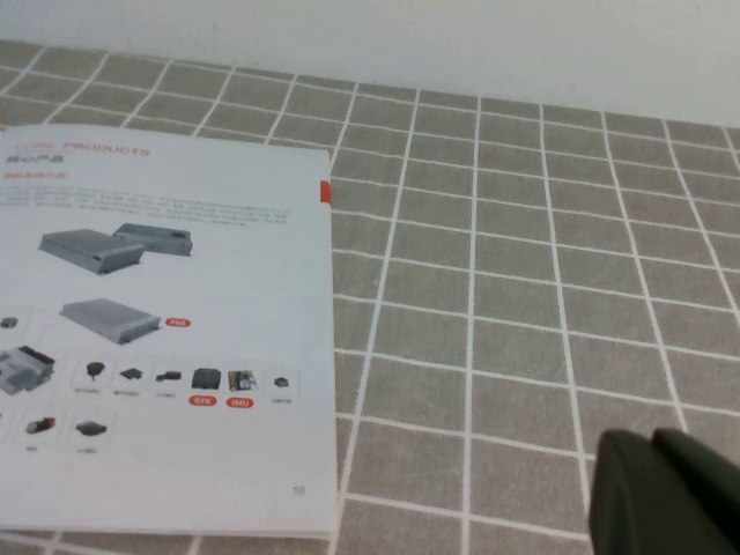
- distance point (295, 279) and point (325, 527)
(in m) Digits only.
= 0.146
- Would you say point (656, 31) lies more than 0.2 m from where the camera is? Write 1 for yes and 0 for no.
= 1
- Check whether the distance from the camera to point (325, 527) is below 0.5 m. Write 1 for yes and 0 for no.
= 1
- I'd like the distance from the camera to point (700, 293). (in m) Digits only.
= 0.404
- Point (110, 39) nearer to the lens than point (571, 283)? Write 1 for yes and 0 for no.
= 0
